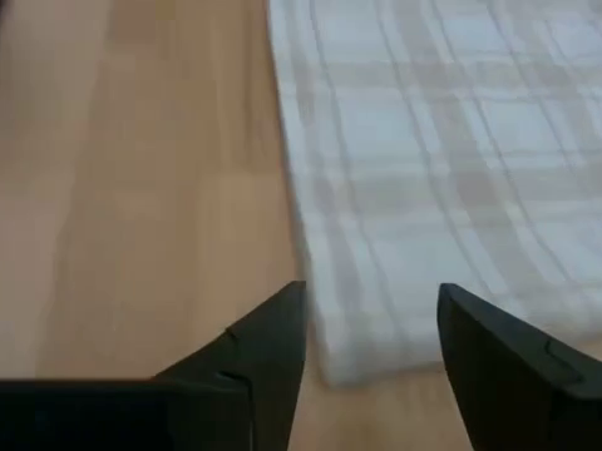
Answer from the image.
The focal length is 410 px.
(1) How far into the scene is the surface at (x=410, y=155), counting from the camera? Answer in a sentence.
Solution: It's about 7.4 inches away.
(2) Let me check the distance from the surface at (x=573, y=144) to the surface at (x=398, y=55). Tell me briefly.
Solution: roughly 4.1 inches
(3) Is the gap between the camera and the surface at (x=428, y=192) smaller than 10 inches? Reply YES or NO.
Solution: YES
